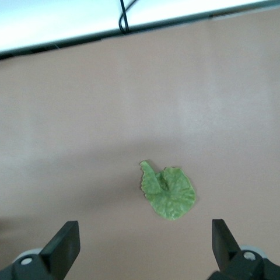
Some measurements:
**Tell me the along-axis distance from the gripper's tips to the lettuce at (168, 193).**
33.3 cm.

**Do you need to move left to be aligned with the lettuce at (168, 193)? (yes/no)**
No.

